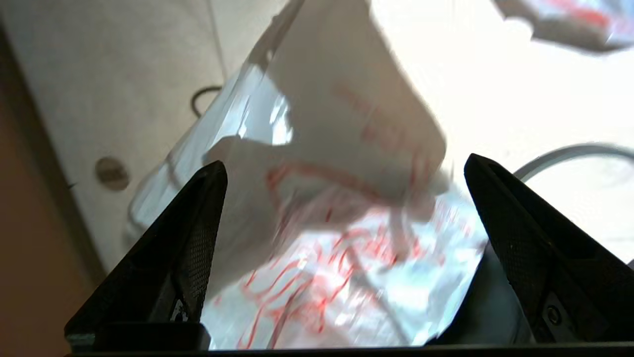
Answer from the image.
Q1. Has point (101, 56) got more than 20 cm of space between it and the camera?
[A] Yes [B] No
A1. A

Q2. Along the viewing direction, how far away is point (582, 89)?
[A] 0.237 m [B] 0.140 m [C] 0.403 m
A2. C

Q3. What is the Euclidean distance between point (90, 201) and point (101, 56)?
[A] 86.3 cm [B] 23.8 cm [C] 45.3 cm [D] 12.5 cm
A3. B

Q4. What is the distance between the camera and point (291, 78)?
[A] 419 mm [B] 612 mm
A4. A

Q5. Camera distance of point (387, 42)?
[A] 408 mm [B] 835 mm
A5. A

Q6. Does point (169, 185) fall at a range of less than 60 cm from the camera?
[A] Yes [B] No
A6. A

